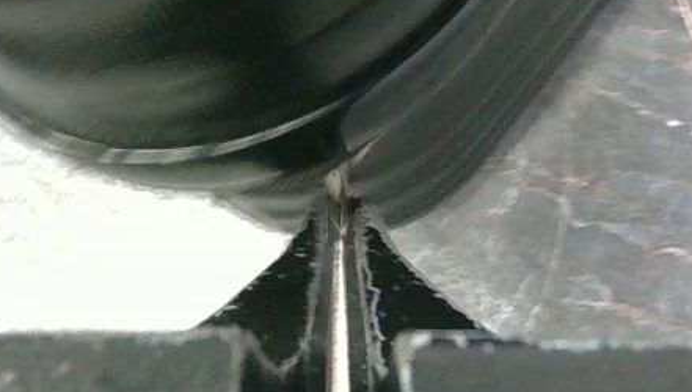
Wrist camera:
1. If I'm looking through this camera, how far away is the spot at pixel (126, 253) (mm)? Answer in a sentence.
The depth of the spot at pixel (126, 253) is 253 millimeters.
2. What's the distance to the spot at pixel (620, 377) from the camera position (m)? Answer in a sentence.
The depth of the spot at pixel (620, 377) is 0.033 meters.
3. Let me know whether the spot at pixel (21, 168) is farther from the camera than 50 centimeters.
no
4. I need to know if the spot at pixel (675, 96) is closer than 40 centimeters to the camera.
yes
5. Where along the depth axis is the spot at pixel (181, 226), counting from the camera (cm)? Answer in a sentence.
The spot at pixel (181, 226) is at a depth of 25.1 centimeters.
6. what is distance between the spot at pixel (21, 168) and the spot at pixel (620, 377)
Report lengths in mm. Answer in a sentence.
The straight-line distance between the spot at pixel (21, 168) and the spot at pixel (620, 377) is 287 millimeters.
